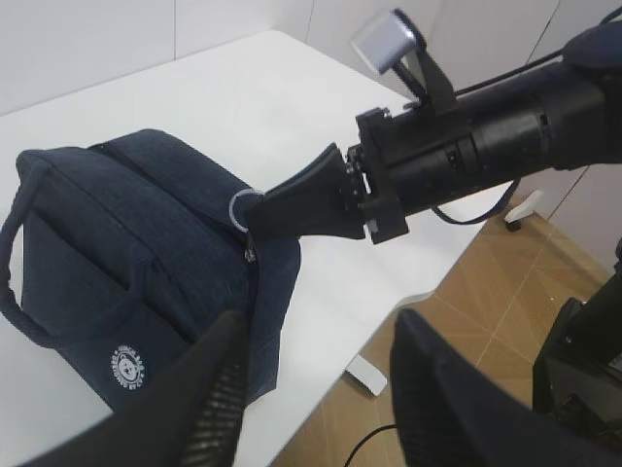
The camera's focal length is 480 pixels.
In camera coordinates, the white round logo at (130, 369) has a depth of 13.9 inches.
In this image, the depth of pixel (397, 274) is roughly 23.2 inches.
Seen from the camera, pixel (322, 308) lies at a depth of 20.9 inches.
